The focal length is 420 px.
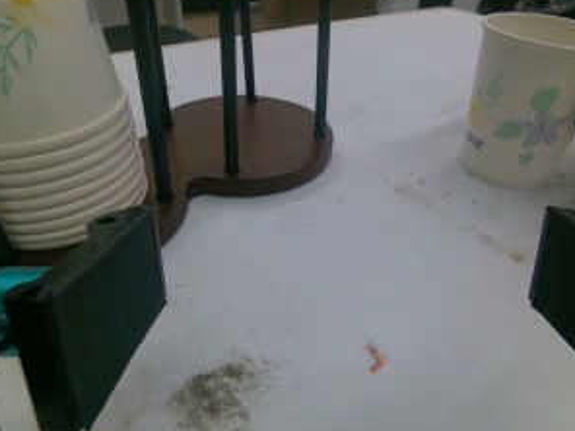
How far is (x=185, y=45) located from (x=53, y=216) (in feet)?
1.013

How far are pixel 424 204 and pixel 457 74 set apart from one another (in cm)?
23.6

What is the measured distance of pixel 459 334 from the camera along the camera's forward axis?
15.2cm

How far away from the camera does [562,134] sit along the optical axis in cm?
21.2

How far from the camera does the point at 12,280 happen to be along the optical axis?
78 mm

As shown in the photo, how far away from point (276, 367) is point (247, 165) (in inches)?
4.45

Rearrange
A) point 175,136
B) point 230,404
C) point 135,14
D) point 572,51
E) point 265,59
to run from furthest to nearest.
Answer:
1. point 265,59
2. point 175,136
3. point 572,51
4. point 135,14
5. point 230,404

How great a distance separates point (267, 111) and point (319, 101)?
0.051 meters

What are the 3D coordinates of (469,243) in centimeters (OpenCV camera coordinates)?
(8.6, 1.3, 19.5)

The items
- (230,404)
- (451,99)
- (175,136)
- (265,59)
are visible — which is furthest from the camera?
(265,59)

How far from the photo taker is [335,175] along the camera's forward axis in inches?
9.37

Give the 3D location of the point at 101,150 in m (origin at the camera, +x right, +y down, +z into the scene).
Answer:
(-0.069, -0.024, 0.161)

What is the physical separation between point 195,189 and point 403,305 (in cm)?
11.5

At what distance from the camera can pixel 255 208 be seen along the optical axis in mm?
210

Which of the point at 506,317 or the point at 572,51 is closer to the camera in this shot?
the point at 506,317

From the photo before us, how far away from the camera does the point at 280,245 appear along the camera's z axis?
0.620ft

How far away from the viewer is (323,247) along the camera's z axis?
0.618 feet

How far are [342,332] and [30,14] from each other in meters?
0.142

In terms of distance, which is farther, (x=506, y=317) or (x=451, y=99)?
(x=451, y=99)

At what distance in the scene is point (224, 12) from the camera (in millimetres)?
169

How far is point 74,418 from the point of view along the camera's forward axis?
6.8 centimetres

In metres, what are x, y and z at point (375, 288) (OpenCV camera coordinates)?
(0.036, 0.030, 0.170)

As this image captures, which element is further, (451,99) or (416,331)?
(451,99)
